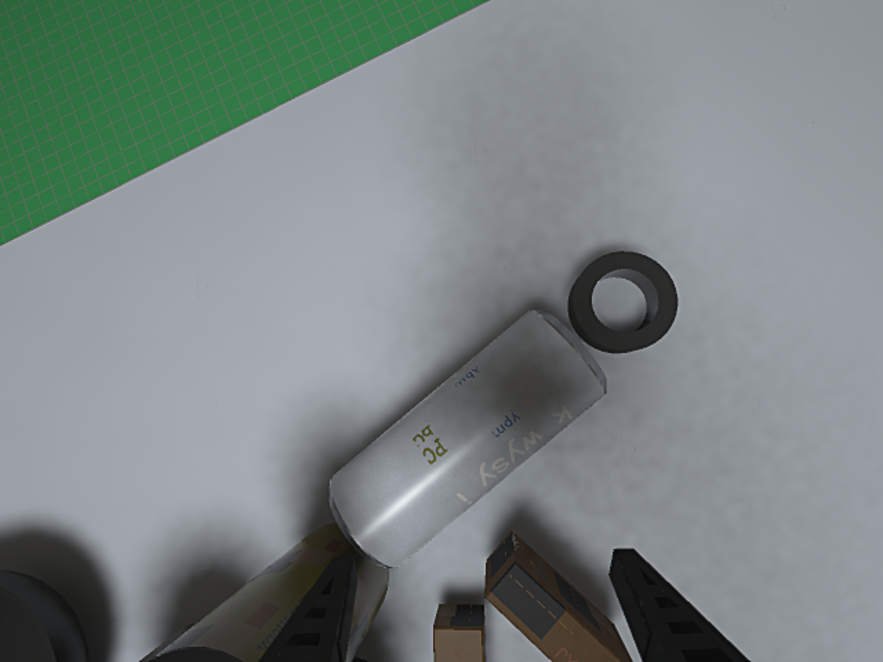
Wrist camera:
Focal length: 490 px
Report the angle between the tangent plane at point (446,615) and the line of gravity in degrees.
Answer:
0
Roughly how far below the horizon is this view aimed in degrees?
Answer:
81
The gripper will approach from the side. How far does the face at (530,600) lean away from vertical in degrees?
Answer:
90
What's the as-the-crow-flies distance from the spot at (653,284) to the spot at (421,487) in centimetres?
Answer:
14.9
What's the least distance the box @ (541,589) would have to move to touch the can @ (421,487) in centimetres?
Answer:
2.6
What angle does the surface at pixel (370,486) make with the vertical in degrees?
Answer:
66
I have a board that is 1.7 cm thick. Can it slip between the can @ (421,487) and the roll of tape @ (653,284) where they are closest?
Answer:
no
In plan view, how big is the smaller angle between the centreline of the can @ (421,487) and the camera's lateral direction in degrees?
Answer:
40
